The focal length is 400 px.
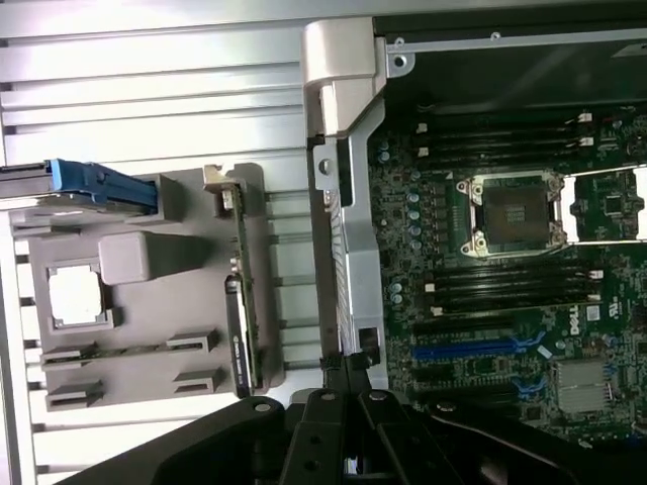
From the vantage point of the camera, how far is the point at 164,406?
37.4 cm

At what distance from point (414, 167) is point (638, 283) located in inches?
9.10

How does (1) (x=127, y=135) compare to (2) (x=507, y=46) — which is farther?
(1) (x=127, y=135)

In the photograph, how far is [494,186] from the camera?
0.353m

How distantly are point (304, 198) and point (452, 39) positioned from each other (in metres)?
0.197

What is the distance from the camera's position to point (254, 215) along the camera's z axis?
1.187 ft

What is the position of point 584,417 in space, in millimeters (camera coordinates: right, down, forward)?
(240, 156, 360)

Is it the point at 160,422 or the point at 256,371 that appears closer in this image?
the point at 256,371

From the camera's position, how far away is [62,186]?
8.01 inches

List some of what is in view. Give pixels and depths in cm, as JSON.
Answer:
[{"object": "gpu", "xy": [240, 303], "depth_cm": 28.9}]

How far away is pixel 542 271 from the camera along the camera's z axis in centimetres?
35.4

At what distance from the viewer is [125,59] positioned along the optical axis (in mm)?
365

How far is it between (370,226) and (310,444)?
145mm

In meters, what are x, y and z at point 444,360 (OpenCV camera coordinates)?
(0.109, 0.101, 0.356)

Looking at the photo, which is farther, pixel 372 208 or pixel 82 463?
pixel 82 463

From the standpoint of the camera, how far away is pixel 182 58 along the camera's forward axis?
366 mm

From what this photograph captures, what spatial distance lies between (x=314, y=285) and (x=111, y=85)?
0.265 m

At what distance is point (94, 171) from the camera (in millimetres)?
231
